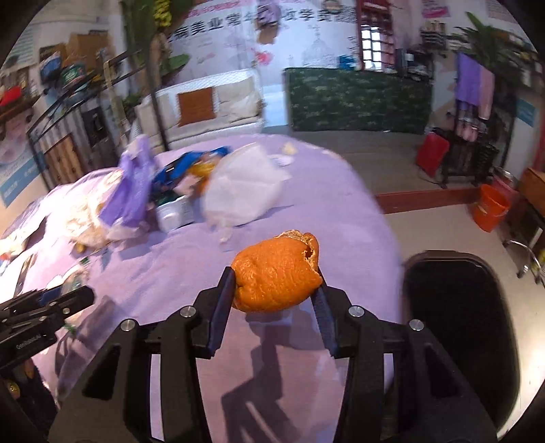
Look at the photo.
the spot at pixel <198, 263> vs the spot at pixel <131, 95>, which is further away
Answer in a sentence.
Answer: When the spot at pixel <198, 263> and the spot at pixel <131, 95> are compared by camera distance, the farther is the spot at pixel <131, 95>.
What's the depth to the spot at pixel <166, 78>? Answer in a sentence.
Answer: The image puts the spot at pixel <166, 78> at a depth of 75.4 inches.
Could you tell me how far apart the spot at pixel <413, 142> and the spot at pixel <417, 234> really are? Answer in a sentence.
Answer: The vector from the spot at pixel <413, 142> to the spot at pixel <417, 234> has a length of 54.9 inches.
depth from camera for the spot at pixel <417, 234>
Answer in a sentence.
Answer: Measured from the camera, the spot at pixel <417, 234> is 40.8 inches away.
